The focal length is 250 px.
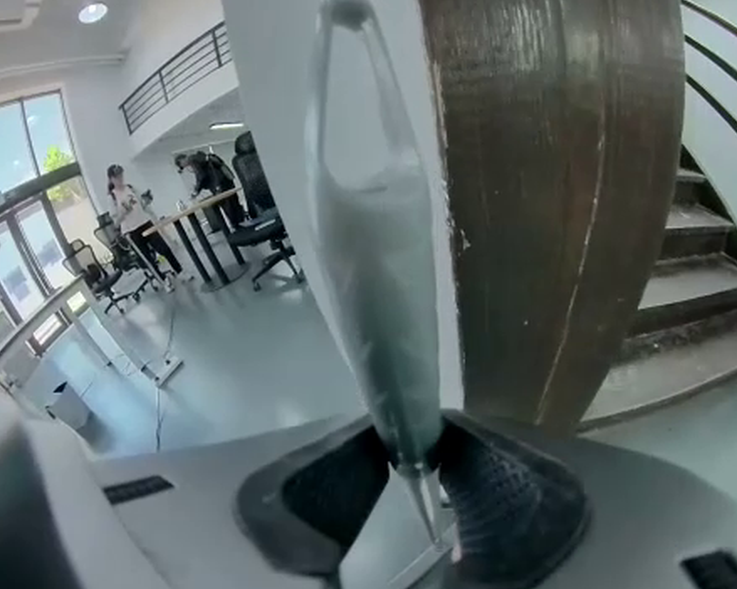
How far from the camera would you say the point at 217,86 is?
143.69 inches

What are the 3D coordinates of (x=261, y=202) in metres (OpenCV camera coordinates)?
(-0.987, -0.813, 2.157)

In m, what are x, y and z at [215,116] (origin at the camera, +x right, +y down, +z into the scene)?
(-3.760, -4.053, 4.838)

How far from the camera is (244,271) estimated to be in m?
2.625

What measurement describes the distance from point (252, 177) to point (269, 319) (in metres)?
1.276

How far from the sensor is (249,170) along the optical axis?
6.686ft

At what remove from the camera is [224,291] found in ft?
7.867

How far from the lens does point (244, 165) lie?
2.026 m

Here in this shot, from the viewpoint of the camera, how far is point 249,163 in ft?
6.611

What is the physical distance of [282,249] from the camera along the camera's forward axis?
2.256 m

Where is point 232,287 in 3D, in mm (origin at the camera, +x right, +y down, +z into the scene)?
(-1330, -54, 2381)

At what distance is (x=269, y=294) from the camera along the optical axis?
6.801 feet

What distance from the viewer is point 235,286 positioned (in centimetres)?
238.8
